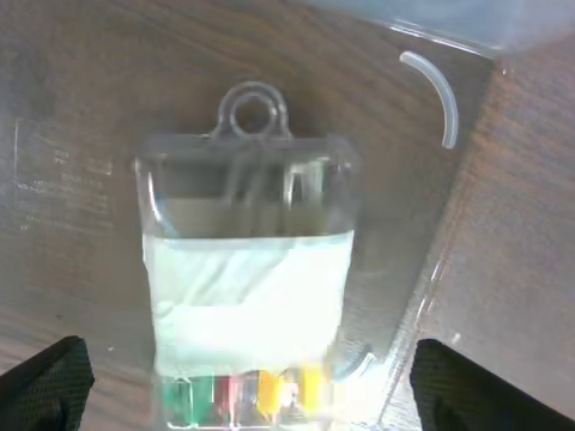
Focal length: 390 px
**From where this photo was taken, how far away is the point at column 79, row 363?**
8.6 cm

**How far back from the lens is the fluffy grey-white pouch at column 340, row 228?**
I don't see a fluffy grey-white pouch.

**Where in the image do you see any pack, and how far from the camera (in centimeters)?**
column 250, row 275, 12.0 cm

